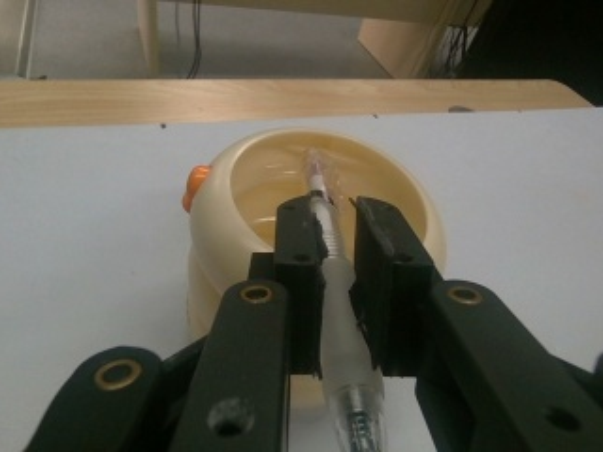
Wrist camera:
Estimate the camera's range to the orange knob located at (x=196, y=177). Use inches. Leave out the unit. 6.2
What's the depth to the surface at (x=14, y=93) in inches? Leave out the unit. 13.5
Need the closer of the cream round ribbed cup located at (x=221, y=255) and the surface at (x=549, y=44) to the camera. cream round ribbed cup located at (x=221, y=255)
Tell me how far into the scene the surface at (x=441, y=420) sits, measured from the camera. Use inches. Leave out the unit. 2.8
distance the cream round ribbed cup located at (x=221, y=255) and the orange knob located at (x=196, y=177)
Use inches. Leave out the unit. 1.4
